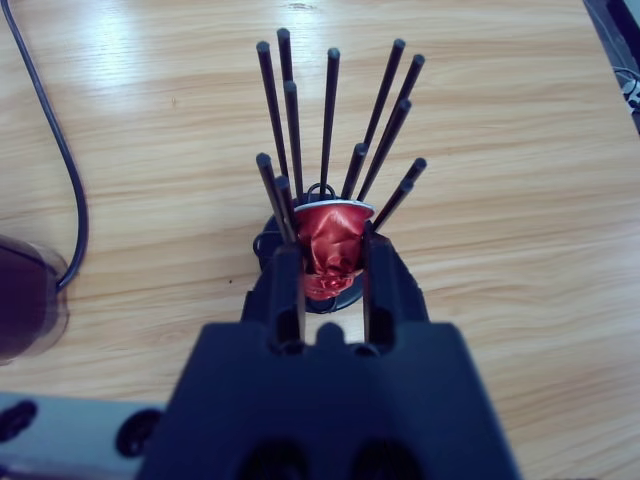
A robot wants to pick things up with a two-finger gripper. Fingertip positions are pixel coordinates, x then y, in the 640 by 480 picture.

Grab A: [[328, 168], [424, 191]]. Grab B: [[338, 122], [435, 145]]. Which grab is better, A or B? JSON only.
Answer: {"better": "B", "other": "slips"}

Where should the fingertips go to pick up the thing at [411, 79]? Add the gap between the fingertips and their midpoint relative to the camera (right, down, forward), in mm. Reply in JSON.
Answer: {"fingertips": [[358, 124], [416, 141]], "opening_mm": 28, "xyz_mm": [28, -56, 139]}

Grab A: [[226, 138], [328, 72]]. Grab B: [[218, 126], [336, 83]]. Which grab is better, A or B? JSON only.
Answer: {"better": "A", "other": "blocked"}

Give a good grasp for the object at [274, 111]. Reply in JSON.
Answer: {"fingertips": [[244, 111], [314, 97]]}

